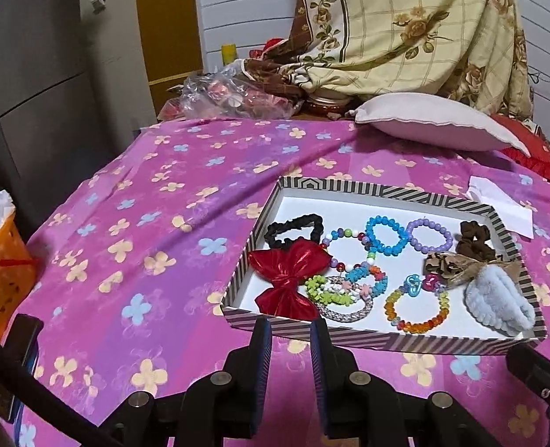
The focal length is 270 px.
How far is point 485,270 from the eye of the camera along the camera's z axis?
0.21 meters

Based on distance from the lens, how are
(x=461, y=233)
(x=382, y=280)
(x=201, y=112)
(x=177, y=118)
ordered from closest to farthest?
(x=382, y=280) < (x=461, y=233) < (x=201, y=112) < (x=177, y=118)

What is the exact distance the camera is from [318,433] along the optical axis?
0.16 meters

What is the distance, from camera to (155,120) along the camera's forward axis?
4.501 feet

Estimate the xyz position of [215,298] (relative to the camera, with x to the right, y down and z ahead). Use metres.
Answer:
(-0.065, 0.079, 0.276)

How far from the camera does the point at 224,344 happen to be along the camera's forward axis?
23.3 centimetres

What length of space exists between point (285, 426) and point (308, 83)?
890mm

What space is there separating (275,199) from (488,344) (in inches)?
12.24

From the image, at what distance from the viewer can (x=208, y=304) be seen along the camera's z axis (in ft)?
0.89

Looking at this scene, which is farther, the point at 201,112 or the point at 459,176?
the point at 201,112

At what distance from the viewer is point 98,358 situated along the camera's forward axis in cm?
21.9

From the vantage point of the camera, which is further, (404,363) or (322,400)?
(404,363)

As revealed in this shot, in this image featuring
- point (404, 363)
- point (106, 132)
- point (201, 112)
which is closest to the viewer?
point (404, 363)

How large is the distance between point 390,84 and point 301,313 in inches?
32.81

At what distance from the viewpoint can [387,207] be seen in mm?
369

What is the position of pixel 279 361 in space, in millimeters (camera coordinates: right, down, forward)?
(3, 120, 215)

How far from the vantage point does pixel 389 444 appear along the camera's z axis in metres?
0.04

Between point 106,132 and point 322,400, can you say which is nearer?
point 322,400

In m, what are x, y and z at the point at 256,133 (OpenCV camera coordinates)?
(-0.050, -0.230, 0.661)

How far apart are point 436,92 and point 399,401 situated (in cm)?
109.2

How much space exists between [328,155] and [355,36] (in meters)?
0.65

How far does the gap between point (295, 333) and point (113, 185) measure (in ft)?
1.68

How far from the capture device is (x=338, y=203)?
15.14 inches
